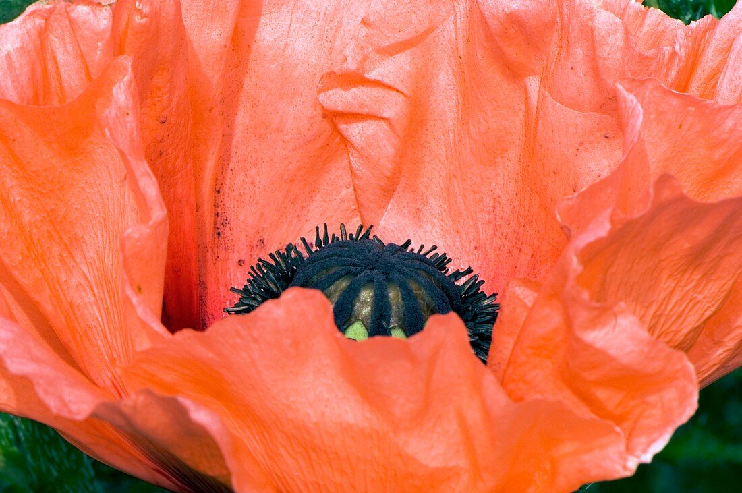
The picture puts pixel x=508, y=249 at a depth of 12 in.
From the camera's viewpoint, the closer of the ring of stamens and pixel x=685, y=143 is pixel x=685, y=143.
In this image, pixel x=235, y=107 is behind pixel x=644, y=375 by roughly 4 in.
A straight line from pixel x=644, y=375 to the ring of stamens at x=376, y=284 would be 3 in long.
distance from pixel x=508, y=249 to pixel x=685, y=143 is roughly 3 in
